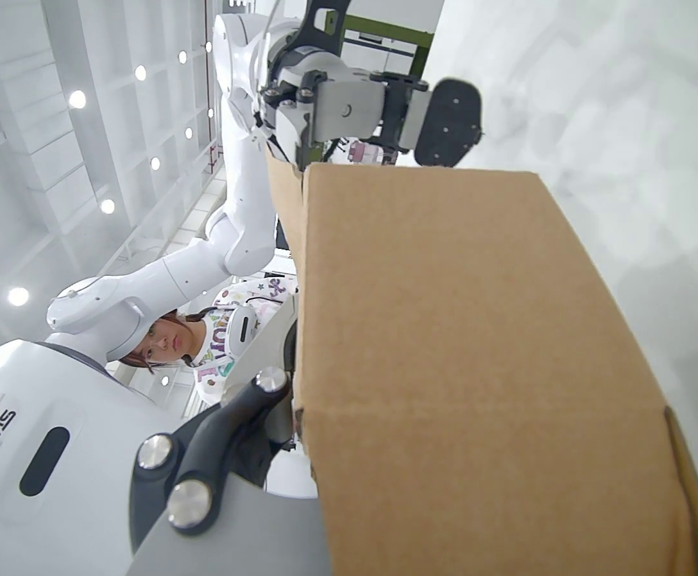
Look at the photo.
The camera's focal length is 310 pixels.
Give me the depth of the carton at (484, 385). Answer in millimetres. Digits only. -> 64
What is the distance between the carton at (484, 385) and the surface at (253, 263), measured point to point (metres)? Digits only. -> 0.526
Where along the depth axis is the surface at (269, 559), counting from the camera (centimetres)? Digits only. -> 4.9
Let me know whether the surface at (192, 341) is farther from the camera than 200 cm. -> nope
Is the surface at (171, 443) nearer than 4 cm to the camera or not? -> nope
